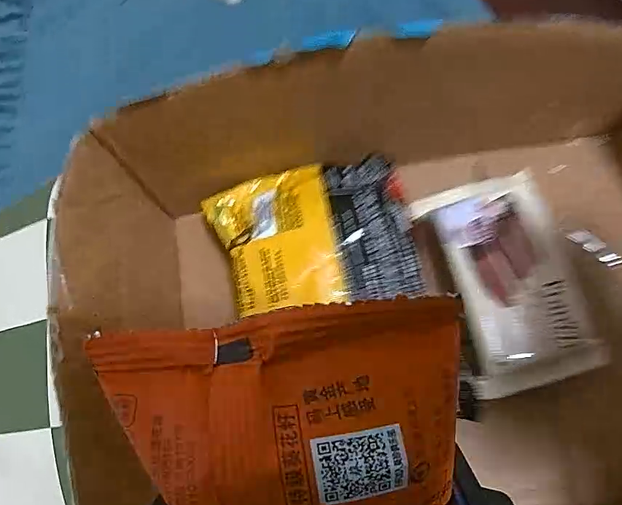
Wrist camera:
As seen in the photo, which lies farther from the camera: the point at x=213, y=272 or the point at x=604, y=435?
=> point at x=213, y=272
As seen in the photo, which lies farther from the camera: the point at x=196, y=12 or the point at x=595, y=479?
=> point at x=196, y=12
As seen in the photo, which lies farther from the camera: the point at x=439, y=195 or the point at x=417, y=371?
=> point at x=439, y=195
